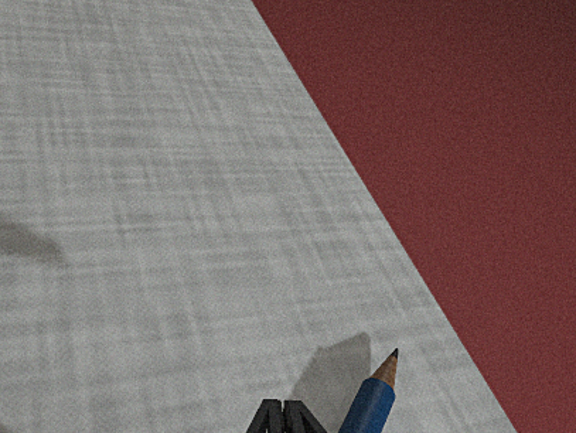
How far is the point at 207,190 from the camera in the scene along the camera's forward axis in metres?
0.269

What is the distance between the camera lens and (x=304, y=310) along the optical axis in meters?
0.235

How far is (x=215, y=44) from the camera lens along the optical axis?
1.213 ft

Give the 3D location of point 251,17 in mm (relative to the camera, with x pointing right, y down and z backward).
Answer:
(-26, -142, -412)

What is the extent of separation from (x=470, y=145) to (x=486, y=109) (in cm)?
33.9

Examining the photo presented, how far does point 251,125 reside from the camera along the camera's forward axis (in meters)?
0.317

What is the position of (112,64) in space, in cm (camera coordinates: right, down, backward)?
(-9.8, -8.5, -32.0)

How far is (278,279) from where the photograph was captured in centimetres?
24.3

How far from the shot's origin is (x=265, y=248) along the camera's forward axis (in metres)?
0.254

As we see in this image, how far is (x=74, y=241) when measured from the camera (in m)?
0.225

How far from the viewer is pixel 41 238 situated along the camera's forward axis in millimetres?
222
